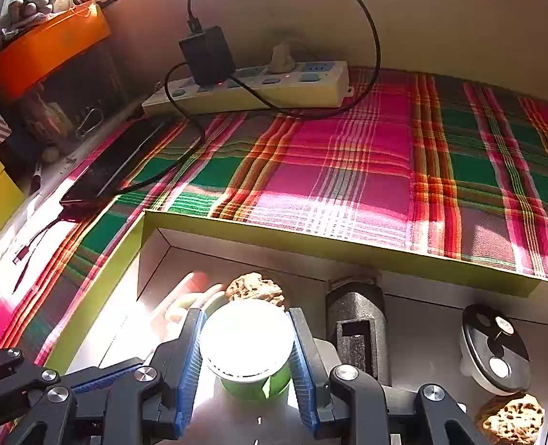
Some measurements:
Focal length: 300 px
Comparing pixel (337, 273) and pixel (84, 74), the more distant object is pixel (84, 74).
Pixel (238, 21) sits 337 mm from the camera.
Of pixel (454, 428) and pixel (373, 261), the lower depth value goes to pixel (454, 428).
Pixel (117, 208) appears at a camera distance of 235 mm.
